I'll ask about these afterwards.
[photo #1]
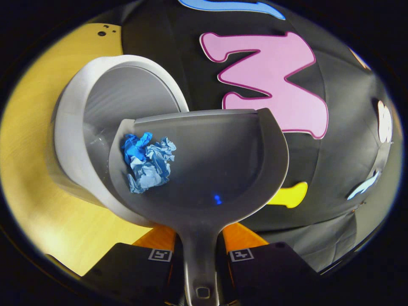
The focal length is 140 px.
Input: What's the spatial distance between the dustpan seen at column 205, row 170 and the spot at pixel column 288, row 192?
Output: About 41.7 centimetres
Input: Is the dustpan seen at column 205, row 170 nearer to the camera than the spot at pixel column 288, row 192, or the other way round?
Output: The dustpan seen at column 205, row 170
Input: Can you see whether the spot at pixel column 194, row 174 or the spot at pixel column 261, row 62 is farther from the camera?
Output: The spot at pixel column 261, row 62
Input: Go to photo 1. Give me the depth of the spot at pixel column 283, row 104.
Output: About 27.9 centimetres
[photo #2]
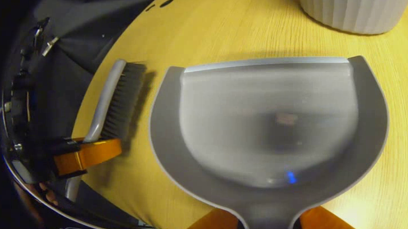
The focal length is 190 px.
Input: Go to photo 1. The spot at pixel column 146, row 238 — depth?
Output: About 8.2 centimetres
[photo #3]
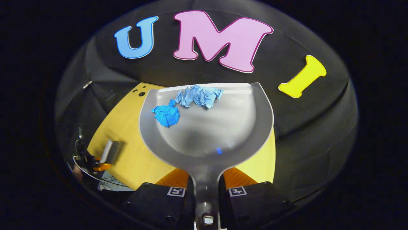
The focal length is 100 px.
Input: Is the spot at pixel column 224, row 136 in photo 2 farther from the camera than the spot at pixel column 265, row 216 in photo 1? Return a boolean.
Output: False
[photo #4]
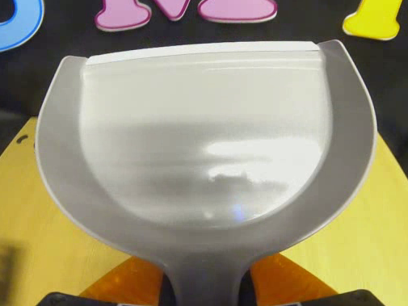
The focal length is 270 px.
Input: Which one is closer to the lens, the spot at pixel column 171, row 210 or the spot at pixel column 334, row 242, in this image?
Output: The spot at pixel column 171, row 210
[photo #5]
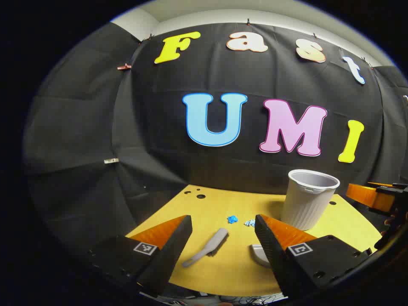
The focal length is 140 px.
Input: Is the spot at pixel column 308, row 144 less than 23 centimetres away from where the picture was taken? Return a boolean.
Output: False
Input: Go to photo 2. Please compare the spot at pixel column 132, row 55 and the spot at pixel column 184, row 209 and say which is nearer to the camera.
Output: The spot at pixel column 184, row 209
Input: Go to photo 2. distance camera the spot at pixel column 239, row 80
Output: About 19.3 centimetres
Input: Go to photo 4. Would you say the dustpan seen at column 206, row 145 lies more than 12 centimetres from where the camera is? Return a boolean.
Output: True
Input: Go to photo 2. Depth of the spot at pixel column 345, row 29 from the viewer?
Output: About 18.3 centimetres
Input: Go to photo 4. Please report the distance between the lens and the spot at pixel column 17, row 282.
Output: About 36.4 centimetres
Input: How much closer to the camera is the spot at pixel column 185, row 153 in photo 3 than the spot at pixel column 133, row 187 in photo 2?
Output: 13.0 centimetres
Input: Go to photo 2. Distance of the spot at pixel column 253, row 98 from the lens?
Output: About 18.4 centimetres
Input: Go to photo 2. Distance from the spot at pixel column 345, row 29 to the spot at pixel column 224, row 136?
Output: About 25.0 centimetres
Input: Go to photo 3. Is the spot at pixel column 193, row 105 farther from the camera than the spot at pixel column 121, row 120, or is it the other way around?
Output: The spot at pixel column 121, row 120
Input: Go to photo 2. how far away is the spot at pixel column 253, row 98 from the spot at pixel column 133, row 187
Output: About 26.4 centimetres
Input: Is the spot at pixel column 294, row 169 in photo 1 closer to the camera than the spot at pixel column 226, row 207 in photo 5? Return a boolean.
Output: True
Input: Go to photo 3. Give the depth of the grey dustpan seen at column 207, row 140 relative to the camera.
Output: About 16.5 centimetres
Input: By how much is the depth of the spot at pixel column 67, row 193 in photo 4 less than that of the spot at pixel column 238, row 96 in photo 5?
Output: 44.7 centimetres
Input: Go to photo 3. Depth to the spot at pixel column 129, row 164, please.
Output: About 34.8 centimetres
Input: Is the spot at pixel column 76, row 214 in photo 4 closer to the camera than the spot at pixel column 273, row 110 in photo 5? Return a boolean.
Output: True
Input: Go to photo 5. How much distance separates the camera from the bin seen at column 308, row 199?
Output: About 32.4 centimetres
